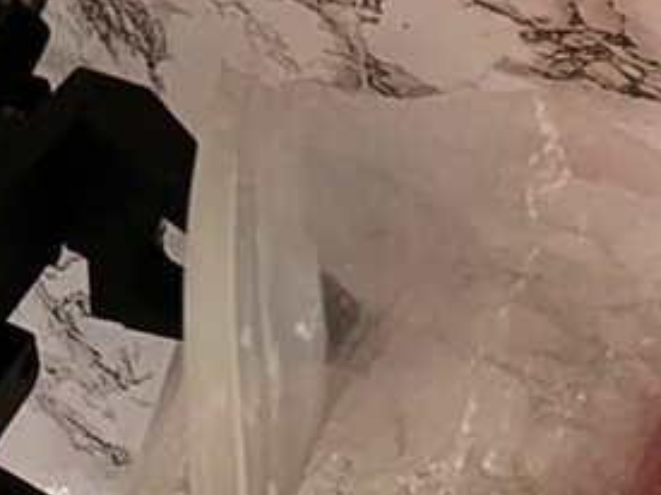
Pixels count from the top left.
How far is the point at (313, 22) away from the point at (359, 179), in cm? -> 6.9
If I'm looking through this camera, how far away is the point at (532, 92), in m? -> 0.271
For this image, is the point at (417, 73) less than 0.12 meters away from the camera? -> no
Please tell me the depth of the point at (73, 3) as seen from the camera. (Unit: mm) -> 348
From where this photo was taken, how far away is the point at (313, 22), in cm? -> 30.5
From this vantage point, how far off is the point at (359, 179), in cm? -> 27.8
